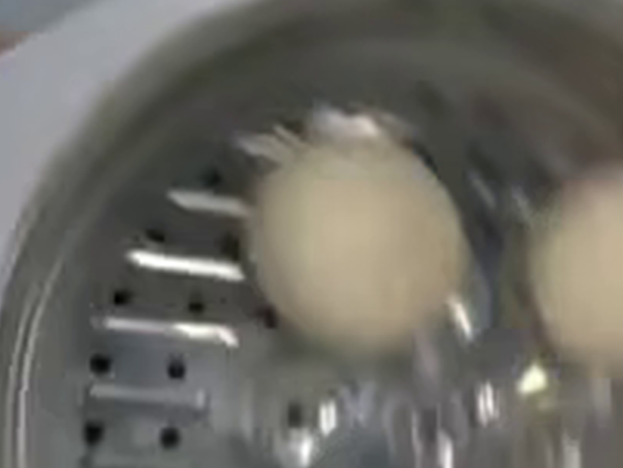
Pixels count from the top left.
What's the range from the camera to the spot at (367, 221) in centimetres?
35.1 cm
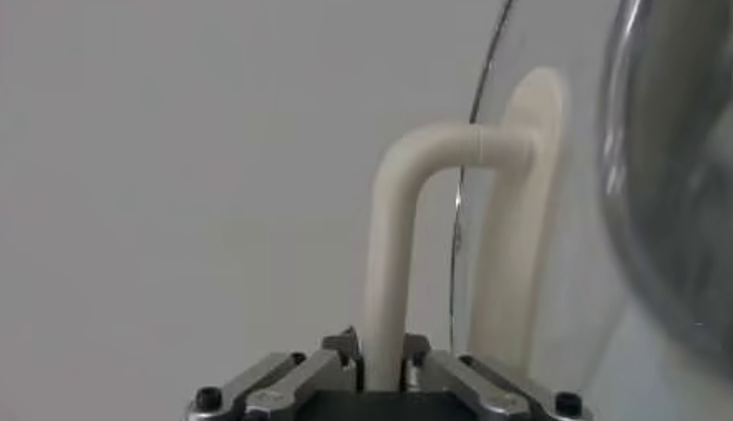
What's the range from the camera to the spot at (272, 24) in centimetres?
49.9 cm
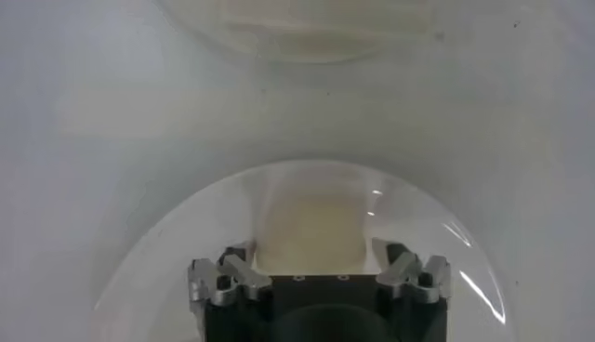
What's the range from the camera to the spot at (327, 33) in centimetres?
24.7 cm
